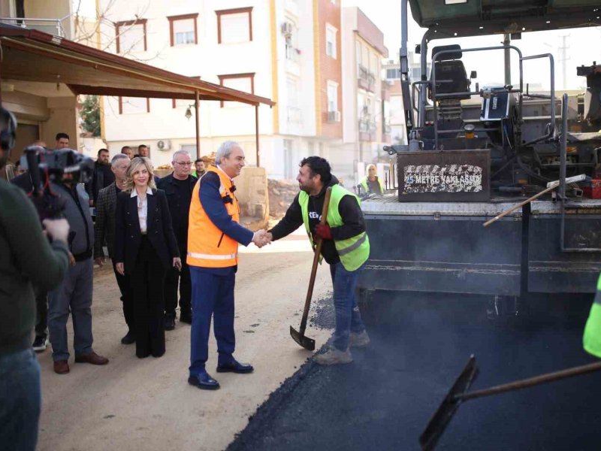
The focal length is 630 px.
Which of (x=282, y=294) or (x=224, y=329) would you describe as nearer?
(x=224, y=329)

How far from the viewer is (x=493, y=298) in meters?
5.63

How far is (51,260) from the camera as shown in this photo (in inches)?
89.7

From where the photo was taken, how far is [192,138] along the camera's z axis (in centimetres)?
2772

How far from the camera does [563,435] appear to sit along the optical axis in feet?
11.9

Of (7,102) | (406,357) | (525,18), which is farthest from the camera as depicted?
(7,102)

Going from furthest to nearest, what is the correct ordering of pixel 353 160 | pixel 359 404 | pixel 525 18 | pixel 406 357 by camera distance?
pixel 353 160 → pixel 525 18 → pixel 406 357 → pixel 359 404

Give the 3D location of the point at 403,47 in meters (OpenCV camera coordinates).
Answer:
(1.06, -1.82, 6.47)

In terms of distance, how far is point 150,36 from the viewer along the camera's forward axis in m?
27.9

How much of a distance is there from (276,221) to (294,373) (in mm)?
12623

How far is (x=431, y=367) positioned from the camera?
4.92 metres

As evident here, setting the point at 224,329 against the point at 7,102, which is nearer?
the point at 224,329

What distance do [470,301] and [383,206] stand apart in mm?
1252

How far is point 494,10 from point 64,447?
18.7 feet

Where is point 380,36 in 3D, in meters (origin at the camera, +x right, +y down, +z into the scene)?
(4.91, -11.58, 38.79)

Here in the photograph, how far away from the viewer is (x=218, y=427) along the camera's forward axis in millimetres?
3926

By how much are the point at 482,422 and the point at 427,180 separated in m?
2.31

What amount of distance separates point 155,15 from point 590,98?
24289 millimetres

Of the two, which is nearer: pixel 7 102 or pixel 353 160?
pixel 7 102

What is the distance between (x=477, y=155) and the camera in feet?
17.7

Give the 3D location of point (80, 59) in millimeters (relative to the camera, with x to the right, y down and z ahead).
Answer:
(-3030, -2288, 8778)

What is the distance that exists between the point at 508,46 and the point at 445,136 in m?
1.13

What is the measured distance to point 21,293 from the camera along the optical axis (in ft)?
7.67
